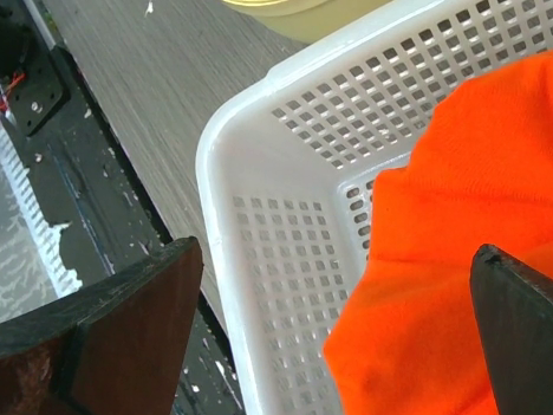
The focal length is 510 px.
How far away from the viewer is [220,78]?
0.444m

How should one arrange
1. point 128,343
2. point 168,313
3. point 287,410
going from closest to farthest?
point 128,343, point 168,313, point 287,410

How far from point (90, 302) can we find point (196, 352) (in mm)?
331

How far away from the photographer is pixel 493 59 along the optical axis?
26.4cm

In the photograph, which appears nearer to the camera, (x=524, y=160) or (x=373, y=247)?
(x=524, y=160)

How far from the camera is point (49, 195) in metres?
0.536

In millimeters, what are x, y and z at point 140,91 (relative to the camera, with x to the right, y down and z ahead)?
(-125, -108, 493)

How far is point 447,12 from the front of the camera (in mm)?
237

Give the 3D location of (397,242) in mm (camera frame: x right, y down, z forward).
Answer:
(61, 18, 252)

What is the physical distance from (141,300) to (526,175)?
0.163 metres

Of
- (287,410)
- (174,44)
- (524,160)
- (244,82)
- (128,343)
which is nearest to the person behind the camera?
(128,343)

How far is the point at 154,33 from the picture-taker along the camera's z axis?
0.495m

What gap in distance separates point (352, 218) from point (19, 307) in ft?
1.189

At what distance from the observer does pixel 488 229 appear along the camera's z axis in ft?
0.703

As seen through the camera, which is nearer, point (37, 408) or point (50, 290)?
point (37, 408)

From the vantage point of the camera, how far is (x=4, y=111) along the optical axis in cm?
59.6

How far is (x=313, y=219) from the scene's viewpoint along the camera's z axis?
1.135 ft

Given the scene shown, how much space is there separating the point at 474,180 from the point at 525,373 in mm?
130

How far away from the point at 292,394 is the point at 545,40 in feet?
0.757

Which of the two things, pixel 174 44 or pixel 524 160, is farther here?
pixel 174 44

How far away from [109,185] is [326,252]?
0.247m

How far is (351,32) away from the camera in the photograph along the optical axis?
0.848ft

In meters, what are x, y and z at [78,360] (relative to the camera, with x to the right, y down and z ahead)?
(-0.031, 0.024, 0.087)
